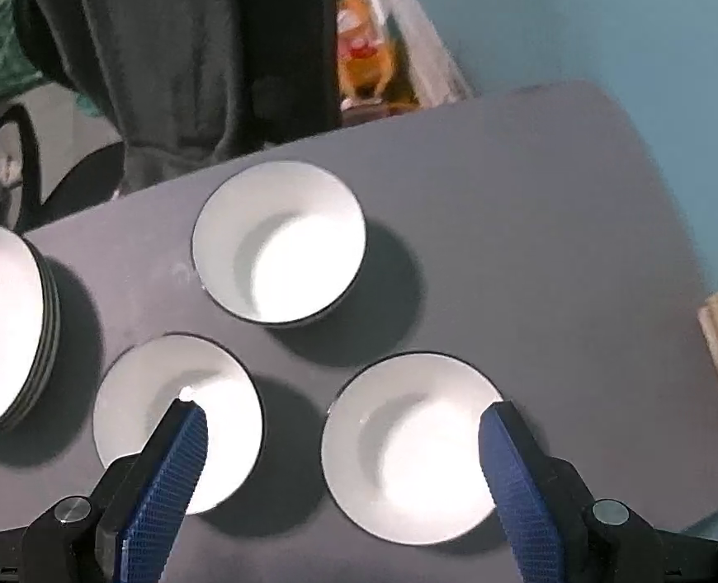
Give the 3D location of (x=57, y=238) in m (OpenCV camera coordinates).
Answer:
(-0.250, -0.044, 0.368)

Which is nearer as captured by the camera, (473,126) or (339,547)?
(339,547)

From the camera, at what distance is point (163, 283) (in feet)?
1.16

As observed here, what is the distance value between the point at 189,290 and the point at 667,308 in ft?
1.15

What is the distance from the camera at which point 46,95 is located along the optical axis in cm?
125.3

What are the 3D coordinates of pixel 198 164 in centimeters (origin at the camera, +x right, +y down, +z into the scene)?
(-19.4, -15.4, 58.3)

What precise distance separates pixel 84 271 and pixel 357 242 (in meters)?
0.22

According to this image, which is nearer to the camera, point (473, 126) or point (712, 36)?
point (712, 36)

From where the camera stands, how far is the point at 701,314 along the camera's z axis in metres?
0.32

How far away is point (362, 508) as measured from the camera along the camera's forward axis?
269 mm

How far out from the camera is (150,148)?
1.948 feet

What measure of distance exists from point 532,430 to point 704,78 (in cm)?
27.0

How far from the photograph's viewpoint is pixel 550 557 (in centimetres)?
7.1

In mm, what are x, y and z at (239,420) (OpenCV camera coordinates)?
(-76, 84, 314)

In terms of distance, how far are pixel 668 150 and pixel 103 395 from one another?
1.444 ft

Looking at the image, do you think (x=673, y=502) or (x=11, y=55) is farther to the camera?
(x=11, y=55)

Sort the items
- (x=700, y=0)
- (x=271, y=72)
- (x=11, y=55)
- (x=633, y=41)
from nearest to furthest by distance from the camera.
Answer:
(x=700, y=0) < (x=633, y=41) < (x=271, y=72) < (x=11, y=55)

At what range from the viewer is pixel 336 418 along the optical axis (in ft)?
0.89

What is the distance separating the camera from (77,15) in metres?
0.43

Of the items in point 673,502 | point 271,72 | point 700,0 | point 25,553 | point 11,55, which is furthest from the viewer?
point 11,55

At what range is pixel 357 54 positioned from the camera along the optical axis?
2.946 ft

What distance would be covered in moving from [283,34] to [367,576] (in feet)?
1.41

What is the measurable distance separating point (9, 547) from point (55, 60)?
0.61 meters
